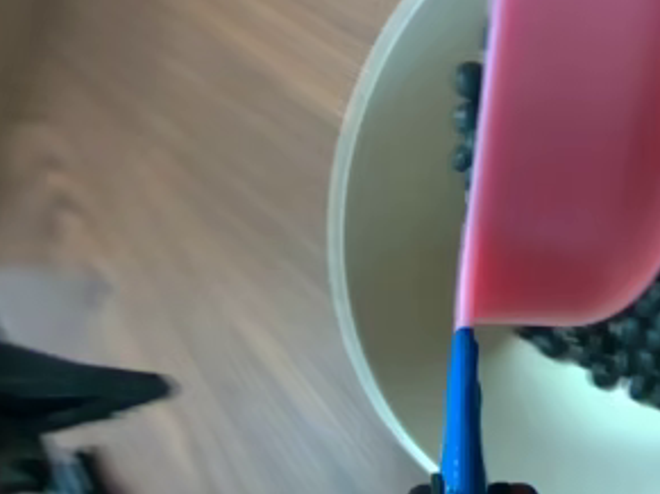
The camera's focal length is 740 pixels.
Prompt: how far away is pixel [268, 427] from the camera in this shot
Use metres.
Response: 0.458 m

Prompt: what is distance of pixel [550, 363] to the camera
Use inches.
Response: 9.6 in

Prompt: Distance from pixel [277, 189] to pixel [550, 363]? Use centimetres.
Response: 26.1 cm

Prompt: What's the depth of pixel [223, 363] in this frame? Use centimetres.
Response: 50.4 cm

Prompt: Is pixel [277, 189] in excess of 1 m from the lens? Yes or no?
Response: no

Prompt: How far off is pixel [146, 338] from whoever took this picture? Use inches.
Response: 23.5 in

